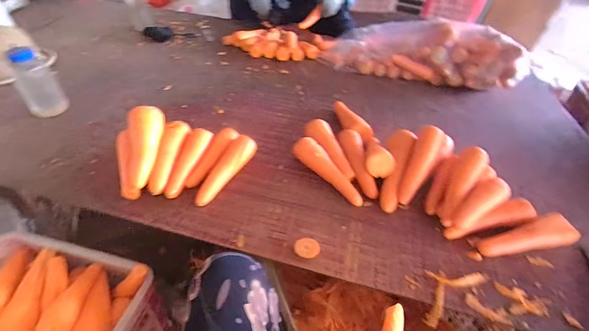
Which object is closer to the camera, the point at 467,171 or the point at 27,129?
the point at 467,171

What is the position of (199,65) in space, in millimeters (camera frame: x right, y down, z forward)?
(-340, -359, 1083)

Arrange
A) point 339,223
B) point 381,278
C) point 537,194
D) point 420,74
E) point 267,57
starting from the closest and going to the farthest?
point 381,278, point 339,223, point 537,194, point 420,74, point 267,57

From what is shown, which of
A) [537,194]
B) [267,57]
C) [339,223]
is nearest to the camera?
[339,223]

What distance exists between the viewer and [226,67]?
1.081 metres

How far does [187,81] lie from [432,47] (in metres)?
0.827

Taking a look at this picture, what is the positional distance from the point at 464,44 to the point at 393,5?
1241 mm

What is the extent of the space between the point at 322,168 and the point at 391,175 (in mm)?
149

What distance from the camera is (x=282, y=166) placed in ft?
2.322

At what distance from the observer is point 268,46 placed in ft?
3.760

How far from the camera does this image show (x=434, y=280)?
514 mm

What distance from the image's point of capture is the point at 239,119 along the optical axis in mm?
865

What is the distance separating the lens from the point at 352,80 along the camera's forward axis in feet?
3.511

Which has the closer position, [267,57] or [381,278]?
[381,278]

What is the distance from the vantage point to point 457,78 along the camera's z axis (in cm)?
96.0

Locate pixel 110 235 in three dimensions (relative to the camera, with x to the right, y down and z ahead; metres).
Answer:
(-0.542, 0.206, 0.888)

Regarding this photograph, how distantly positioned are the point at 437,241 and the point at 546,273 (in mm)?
182

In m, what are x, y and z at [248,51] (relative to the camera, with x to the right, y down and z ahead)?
(-0.177, -0.434, 1.149)

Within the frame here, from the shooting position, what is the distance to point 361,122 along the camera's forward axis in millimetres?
768

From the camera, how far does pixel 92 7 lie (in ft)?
5.200

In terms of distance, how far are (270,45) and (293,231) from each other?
2.673 ft

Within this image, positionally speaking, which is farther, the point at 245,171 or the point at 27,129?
the point at 27,129

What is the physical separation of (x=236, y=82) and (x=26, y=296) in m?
0.750
